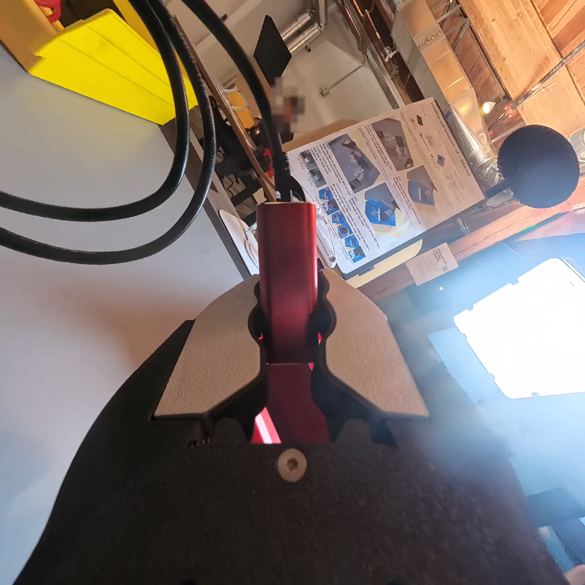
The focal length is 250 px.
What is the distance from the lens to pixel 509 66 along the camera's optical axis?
228.0 centimetres

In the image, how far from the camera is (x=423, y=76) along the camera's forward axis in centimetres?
272.7

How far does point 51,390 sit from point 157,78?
1.279ft

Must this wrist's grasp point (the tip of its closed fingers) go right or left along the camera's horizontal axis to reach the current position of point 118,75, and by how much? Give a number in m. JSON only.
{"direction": "left", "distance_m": 0.203}

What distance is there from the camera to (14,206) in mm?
96

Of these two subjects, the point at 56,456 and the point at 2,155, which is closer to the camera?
the point at 56,456

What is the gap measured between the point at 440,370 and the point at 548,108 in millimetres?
3566

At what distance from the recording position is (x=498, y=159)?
129.5cm

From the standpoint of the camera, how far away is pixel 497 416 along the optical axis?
54.4 centimetres

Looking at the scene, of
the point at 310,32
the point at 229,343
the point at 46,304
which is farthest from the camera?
the point at 310,32

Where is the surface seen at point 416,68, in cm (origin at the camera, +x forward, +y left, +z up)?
(276.5, -139.5, 252.5)

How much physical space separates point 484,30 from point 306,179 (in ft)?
11.151

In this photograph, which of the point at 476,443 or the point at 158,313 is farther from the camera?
the point at 158,313

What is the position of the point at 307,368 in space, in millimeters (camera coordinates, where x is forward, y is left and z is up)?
(285, -18, -89)

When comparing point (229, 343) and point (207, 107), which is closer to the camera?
point (229, 343)

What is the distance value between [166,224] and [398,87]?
4512 mm

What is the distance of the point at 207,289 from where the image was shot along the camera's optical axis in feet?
1.081

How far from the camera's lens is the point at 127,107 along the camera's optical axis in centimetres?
35.7

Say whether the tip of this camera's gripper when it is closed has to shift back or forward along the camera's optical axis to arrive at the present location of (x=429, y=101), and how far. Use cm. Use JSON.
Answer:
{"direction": "forward", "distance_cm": 45.7}

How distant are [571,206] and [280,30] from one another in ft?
16.628

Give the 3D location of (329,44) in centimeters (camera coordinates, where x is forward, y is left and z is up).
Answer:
(421.8, -63.6, 425.9)

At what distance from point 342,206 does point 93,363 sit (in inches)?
19.24

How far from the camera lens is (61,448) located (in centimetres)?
12.7

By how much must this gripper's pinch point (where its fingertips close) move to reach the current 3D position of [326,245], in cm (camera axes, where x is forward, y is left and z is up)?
(34.6, -6.9, 8.5)

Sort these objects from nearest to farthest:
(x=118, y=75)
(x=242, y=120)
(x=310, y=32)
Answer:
(x=118, y=75) < (x=242, y=120) < (x=310, y=32)

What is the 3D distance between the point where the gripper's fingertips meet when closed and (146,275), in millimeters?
173

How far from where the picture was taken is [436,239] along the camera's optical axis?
2804 mm
